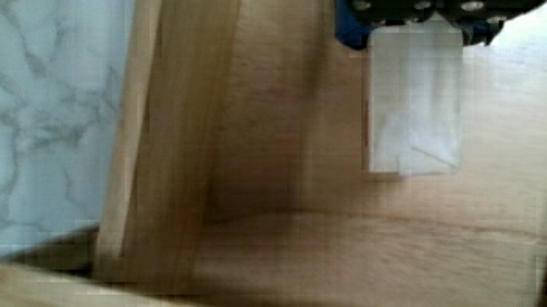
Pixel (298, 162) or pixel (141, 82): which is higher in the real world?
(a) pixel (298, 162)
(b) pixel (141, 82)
b
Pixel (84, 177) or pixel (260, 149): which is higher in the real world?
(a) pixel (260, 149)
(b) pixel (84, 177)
a
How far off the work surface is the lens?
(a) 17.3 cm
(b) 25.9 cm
b
